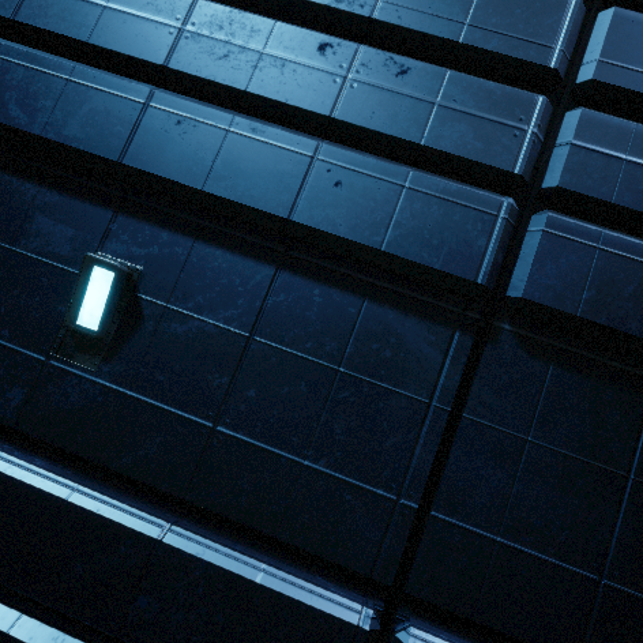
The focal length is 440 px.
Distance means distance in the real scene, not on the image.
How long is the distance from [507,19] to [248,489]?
4.27m

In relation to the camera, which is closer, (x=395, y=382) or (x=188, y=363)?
(x=395, y=382)

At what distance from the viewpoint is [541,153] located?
3716mm

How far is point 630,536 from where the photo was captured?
2916 millimetres

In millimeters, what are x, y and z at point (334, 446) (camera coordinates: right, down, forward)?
(107, 948, 3285)

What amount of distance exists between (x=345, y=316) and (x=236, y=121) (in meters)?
1.82

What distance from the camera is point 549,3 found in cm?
349

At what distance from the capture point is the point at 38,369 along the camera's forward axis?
369 cm

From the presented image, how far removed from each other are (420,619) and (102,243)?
385cm

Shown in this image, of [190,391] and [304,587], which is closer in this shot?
[304,587]

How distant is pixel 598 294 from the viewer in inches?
119

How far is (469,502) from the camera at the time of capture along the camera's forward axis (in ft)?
10.2

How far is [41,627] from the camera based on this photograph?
3179mm

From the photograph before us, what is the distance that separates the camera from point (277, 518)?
128 inches

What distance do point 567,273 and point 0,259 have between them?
4.58m

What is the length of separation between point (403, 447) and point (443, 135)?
2.44m

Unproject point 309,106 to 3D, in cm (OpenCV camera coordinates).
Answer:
(-8, -173, 358)

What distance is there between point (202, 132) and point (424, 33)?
78.6 inches

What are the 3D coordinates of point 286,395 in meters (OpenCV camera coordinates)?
(-0.26, 0.58, 3.40)

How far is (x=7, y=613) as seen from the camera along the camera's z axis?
3218 millimetres
